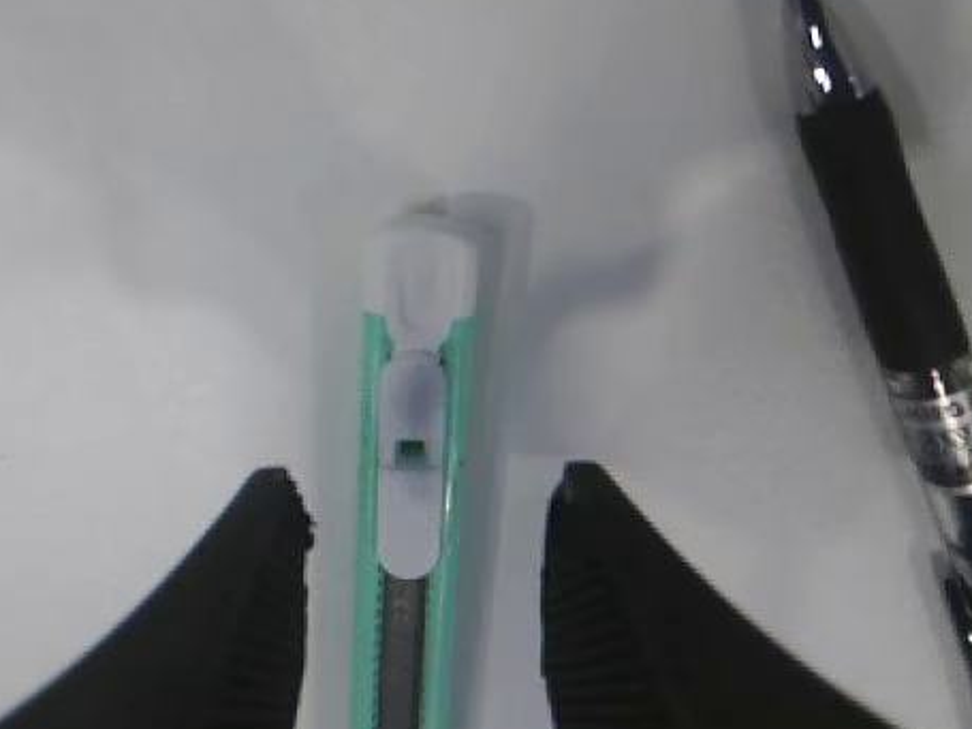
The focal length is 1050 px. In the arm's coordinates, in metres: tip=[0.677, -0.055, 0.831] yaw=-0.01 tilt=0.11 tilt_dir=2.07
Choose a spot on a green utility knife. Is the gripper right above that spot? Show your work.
Green utility knife: pixel (421, 264)
Going straight down, the gripper lands at: (425, 390)
Offset right in the image ≈ 0.000 m
Offset up in the image ≈ 0.017 m
Image right, in the arm's axes = (cos(yaw), sin(yaw)) = (cos(-0.01), sin(-0.01)) = (1.000, -0.010)
Image up, in the arm's axes = (-sin(yaw), cos(yaw)) = (0.010, 1.000)
Move = offset right * image right + offset up * image up = 0.000 * (1.000, -0.010) + 0.017 * (0.010, 1.000) = (0.000, 0.017) m
Goal = tip + move = (0.677, -0.055) + (0.000, 0.017) = (0.677, -0.038) m
Length of the move = sqrt(0.000^2 + 0.017^2) = 0.017 m
Lined up (within 0.02 m)? 0.017 < 0.02, so yes
